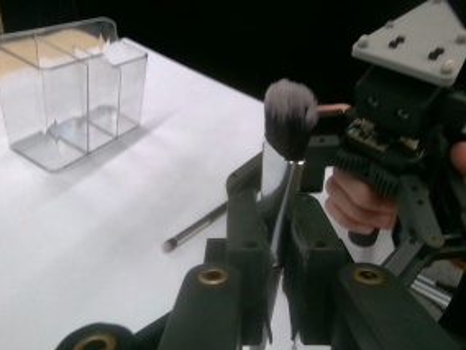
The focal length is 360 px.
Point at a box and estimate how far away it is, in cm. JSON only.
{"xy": [71, 71], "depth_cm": 28.1}
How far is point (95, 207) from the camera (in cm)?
30.6
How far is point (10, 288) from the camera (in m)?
0.24
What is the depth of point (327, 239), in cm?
8.0
